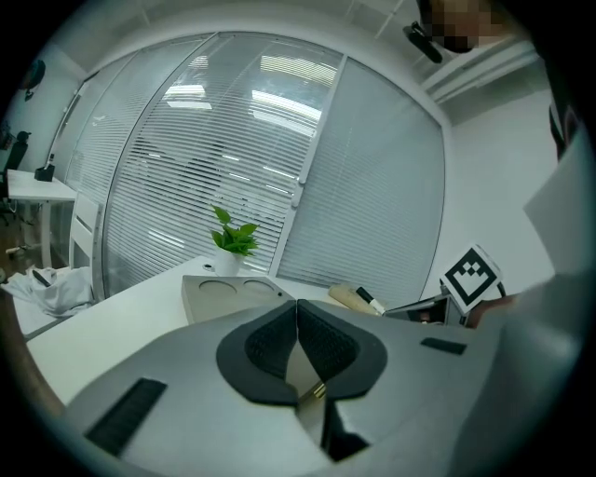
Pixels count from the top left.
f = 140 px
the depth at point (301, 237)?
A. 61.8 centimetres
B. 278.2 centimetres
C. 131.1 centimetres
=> A
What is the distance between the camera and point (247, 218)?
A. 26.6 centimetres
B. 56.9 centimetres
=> B
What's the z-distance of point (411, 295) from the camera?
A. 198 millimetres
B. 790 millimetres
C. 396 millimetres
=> B
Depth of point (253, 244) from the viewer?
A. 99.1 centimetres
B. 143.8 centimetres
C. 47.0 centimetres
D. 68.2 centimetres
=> C
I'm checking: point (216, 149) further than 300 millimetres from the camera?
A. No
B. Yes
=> B
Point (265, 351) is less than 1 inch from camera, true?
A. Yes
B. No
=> B
